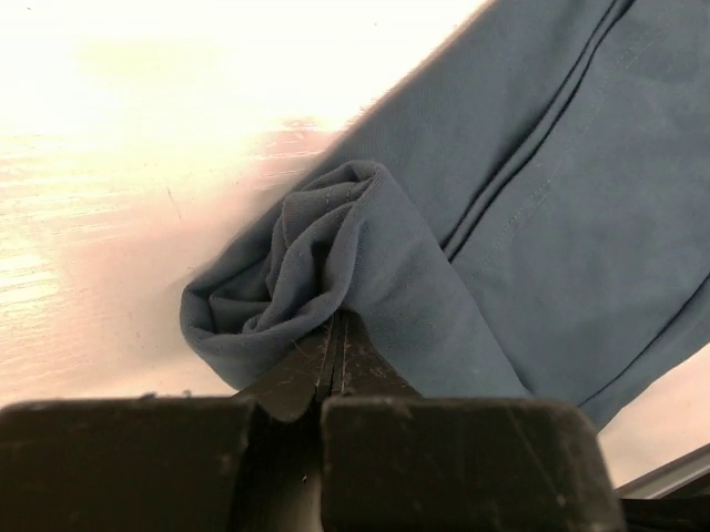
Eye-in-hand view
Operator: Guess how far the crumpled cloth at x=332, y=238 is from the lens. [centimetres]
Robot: 13.1 centimetres
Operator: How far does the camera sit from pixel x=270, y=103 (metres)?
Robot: 0.126 metres
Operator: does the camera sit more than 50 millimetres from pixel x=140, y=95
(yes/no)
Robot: yes
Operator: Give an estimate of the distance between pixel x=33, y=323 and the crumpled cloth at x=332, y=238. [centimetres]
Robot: 9.0 centimetres
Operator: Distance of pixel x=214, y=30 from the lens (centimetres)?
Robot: 11.4 centimetres
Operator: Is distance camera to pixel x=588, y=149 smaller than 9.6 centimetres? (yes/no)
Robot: no
